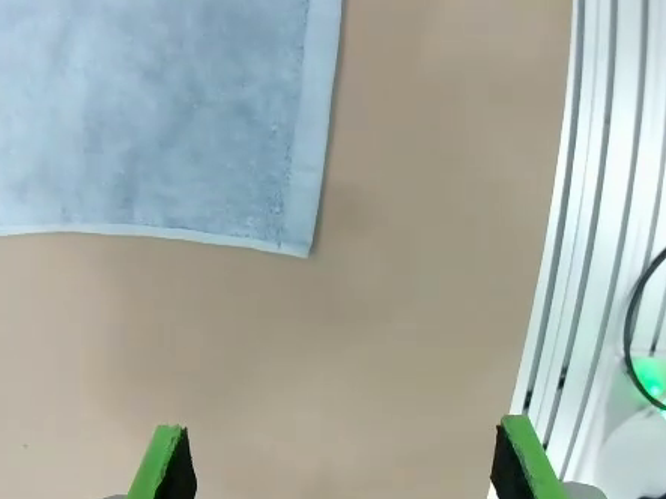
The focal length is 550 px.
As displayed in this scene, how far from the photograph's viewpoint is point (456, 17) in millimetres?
286

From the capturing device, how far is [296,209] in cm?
32.8

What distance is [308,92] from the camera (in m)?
0.308

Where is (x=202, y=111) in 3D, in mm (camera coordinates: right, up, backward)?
(-79, 84, -319)

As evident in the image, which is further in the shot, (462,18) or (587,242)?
(587,242)

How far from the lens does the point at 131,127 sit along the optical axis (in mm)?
326

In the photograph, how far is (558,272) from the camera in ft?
1.492

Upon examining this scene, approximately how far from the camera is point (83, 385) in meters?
0.388

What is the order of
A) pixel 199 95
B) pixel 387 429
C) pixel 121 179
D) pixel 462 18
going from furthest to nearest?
pixel 387 429, pixel 121 179, pixel 199 95, pixel 462 18

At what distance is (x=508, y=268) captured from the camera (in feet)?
1.052

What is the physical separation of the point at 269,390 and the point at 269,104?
0.622 ft

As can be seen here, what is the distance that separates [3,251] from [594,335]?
1.683 feet

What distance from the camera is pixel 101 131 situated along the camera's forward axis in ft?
1.081

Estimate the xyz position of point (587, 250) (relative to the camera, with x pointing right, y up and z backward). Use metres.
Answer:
(0.224, 0.002, -0.447)

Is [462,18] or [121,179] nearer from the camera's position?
[462,18]

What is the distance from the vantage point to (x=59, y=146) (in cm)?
33.5

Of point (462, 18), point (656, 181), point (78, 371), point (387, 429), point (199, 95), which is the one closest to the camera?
point (462, 18)

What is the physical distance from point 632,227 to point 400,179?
0.256 metres

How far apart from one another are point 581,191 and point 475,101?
0.626ft

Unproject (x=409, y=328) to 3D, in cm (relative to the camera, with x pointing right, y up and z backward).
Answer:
(4.8, -5.0, -34.0)

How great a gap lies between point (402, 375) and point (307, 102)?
0.598ft

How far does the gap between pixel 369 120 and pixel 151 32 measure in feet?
0.480

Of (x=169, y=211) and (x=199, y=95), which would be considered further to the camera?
(x=169, y=211)
